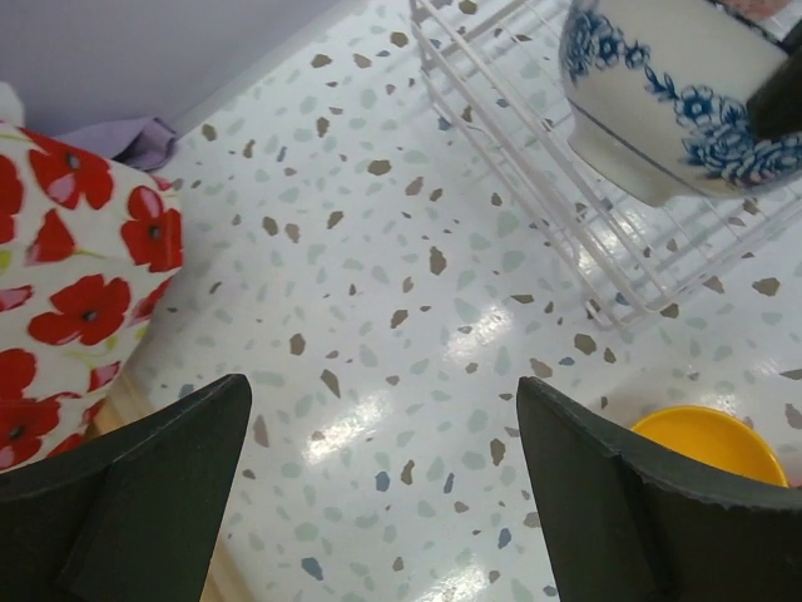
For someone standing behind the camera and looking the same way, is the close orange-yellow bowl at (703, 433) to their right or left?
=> right
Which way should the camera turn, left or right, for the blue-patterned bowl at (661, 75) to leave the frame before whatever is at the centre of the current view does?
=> left
